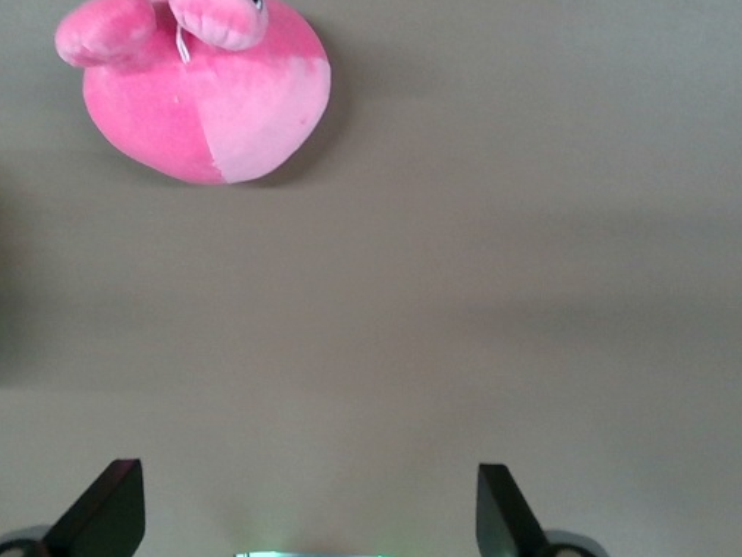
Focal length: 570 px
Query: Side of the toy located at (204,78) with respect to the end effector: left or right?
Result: left
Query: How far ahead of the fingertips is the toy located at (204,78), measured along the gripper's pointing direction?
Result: 22.5 centimeters
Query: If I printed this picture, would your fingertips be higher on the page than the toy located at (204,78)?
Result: no
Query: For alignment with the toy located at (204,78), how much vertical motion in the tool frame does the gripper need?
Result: 15.9 centimeters up
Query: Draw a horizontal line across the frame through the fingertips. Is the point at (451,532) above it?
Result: no
